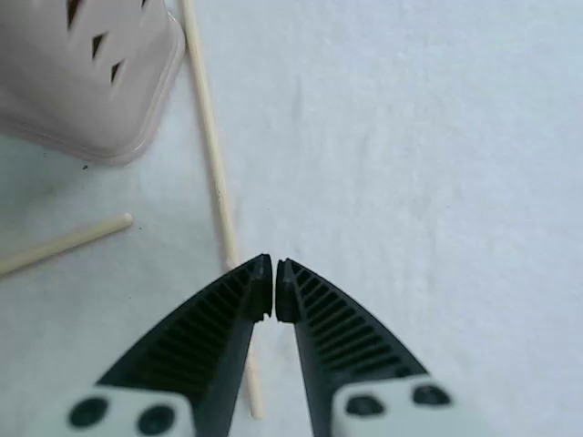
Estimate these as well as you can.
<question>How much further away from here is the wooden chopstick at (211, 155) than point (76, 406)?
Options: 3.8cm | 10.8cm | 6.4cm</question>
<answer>10.8cm</answer>
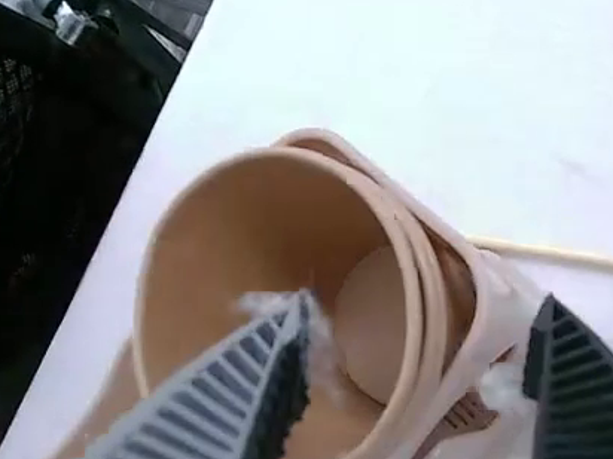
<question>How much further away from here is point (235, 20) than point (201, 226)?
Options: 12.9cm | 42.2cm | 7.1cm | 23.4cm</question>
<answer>23.4cm</answer>
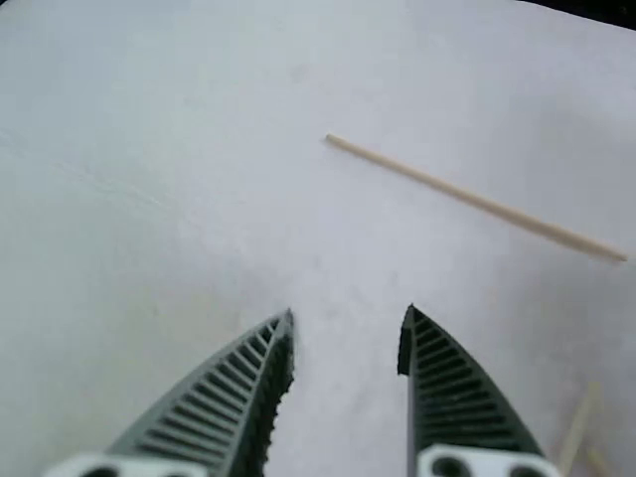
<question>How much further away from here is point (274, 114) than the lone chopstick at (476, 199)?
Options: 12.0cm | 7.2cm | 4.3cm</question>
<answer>4.3cm</answer>
